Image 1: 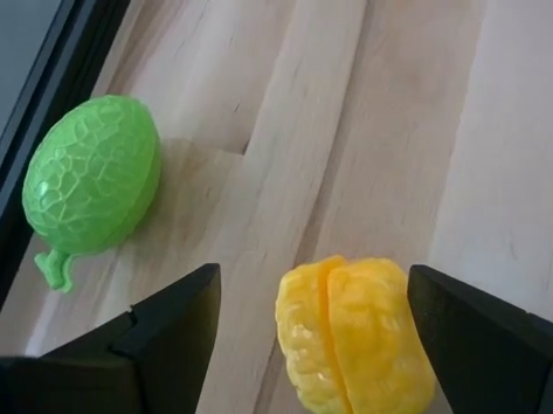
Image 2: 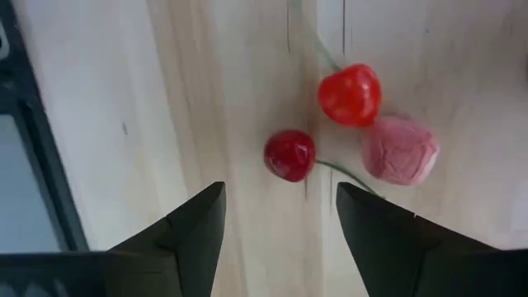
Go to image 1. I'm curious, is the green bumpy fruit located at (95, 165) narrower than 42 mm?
No
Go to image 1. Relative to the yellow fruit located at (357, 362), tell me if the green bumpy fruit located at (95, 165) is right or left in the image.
left
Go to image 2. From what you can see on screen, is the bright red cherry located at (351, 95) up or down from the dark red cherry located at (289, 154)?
up
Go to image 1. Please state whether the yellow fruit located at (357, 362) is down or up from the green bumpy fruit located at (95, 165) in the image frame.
down
